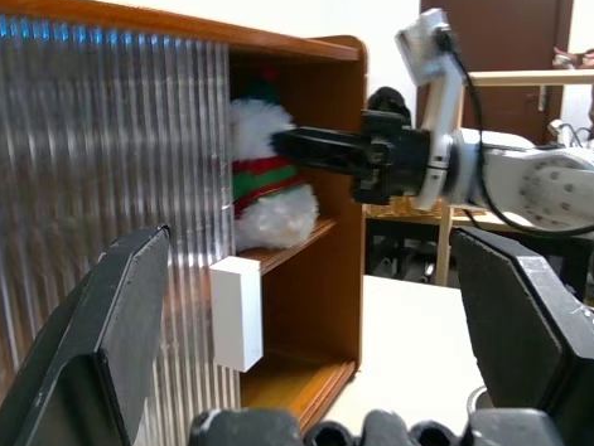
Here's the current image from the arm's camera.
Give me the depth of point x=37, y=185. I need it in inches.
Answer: 7.7 inches
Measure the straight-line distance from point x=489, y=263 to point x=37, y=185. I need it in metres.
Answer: 0.175 metres
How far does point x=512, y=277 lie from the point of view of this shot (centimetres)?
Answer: 8.6 centimetres
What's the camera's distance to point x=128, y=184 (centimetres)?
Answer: 24.3 centimetres
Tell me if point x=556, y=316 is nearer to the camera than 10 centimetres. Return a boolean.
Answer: True
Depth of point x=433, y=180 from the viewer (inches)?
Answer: 15.3 inches
